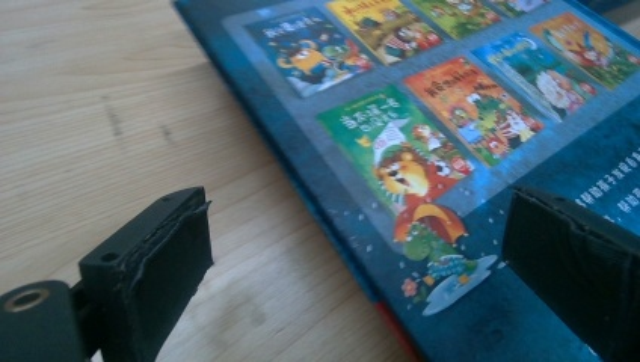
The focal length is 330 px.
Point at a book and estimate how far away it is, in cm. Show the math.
Location: (559, 88)
Opposite edges: (493, 41), (583, 105)
Size in pixels = √((583 - 493)² + (105 - 41)²) = 110 px
Real size ≈ 5.2 cm
Depth = focal length · real size / size in pixels = 330 · 5.2 / 110 = 15.6 cm
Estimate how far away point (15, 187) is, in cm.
14.2
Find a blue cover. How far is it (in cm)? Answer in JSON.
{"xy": [471, 315], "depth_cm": 9.8}
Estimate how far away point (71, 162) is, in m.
0.151
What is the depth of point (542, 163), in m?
0.130
